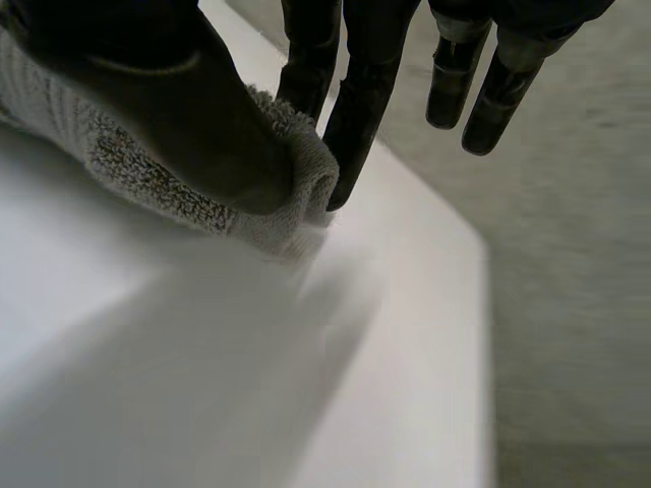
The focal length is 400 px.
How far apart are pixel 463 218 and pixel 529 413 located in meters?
0.368

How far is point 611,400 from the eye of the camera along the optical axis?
0.618 meters

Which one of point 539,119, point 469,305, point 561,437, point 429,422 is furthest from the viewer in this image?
point 561,437

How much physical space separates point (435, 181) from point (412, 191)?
0.085 meters

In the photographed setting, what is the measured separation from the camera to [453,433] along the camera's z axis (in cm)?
30.0

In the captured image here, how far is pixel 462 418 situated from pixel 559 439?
50.3 cm

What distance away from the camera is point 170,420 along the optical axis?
179mm

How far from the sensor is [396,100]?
583 millimetres

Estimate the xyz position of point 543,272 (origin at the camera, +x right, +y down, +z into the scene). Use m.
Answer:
(0.329, 0.048, 0.590)

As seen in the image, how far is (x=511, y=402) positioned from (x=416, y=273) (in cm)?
45.8

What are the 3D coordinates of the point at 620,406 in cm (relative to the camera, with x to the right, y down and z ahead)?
(46.4, 25.7, 61.6)

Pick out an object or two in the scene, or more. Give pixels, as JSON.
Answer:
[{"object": "cloth", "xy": [132, 178]}]

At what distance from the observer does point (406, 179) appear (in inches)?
21.89

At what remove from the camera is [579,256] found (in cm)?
56.5

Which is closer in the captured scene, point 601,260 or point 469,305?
point 469,305

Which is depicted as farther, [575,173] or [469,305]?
[575,173]

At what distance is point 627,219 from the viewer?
20.81 inches

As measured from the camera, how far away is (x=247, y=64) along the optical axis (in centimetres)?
48.2
